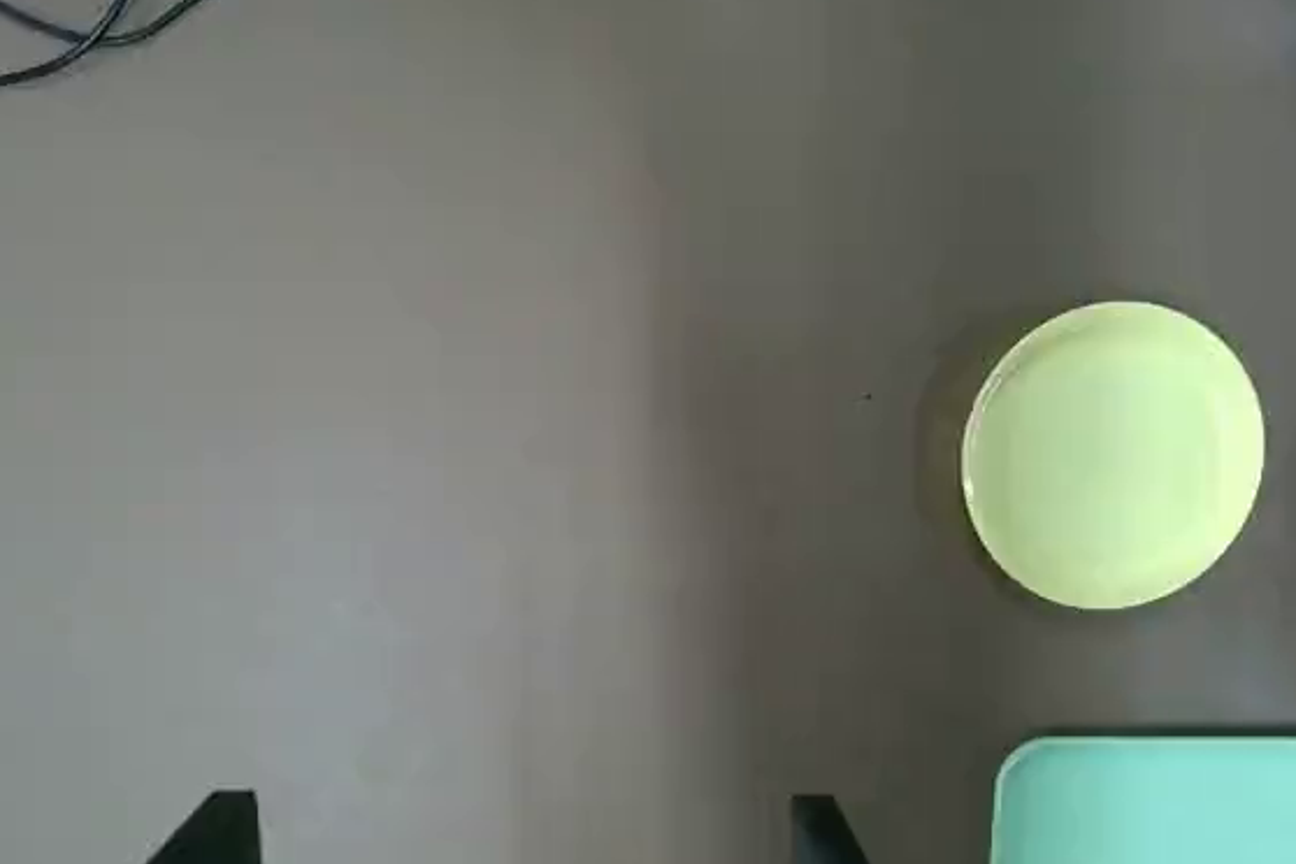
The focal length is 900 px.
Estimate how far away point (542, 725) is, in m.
0.57
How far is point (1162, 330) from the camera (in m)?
0.54
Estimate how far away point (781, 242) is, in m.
0.54
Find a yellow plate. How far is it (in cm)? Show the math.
Position in the image: (1113, 456)
Edges: (958, 456), (1264, 456)
Apparent size = 1264 − 958 = 306 px
True size ≈ 19.2 cm
Depth = focal length × true size / apparent size = 900 × 19.2 / 306 = 56.5 cm
